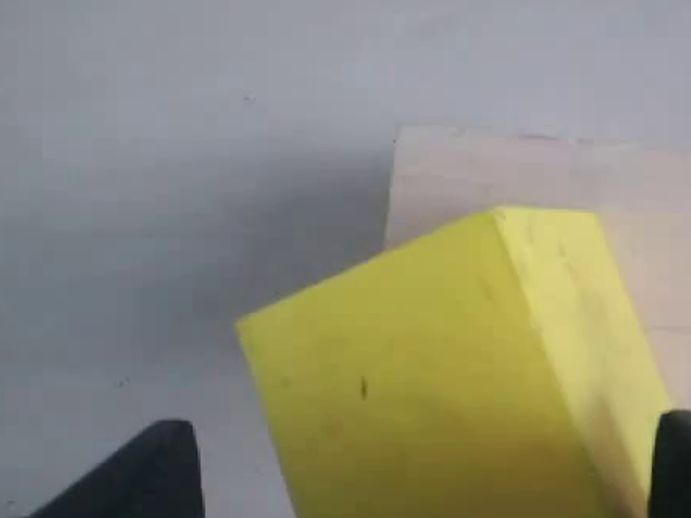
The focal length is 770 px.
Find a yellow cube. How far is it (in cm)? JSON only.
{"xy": [466, 398], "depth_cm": 12.6}
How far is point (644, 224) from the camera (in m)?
0.169
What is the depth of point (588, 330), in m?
0.138
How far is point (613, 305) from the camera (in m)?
0.157
